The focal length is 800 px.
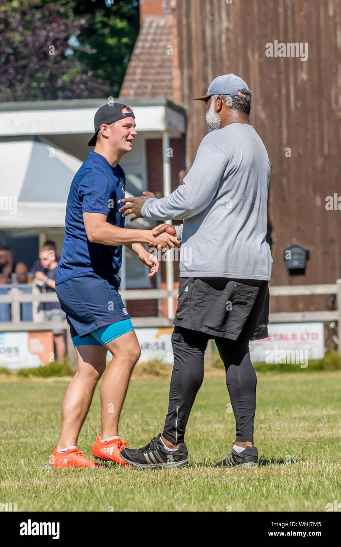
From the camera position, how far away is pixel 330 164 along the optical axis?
1592 cm

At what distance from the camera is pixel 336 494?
11.7 feet

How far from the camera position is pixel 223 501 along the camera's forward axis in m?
3.46

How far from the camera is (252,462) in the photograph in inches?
176

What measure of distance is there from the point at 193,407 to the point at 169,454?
12.2 ft

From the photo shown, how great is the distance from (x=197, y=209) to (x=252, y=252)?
1.29 feet

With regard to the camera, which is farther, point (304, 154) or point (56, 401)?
point (304, 154)

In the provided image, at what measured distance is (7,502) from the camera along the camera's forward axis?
11.9 feet

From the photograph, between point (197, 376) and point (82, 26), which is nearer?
point (197, 376)

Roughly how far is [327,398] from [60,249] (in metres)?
11.3

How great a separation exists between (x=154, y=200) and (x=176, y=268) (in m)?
13.2

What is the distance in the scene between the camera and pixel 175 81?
1738cm

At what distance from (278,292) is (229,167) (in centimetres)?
856

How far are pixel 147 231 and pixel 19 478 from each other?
155 centimetres

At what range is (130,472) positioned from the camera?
4379 mm

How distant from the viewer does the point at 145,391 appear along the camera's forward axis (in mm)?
10109

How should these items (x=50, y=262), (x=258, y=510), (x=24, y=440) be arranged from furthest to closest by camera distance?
1. (x=50, y=262)
2. (x=24, y=440)
3. (x=258, y=510)

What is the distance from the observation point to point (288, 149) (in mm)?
16078

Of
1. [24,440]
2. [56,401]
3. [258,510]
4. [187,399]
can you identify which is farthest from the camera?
[56,401]

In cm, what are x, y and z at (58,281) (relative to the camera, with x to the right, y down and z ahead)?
(-67, 5, 480)

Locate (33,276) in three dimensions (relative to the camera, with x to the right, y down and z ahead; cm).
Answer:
(-254, 5, 1474)

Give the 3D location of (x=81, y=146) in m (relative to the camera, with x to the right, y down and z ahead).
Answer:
(-1.92, -2.74, 17.17)

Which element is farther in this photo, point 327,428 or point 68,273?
point 327,428
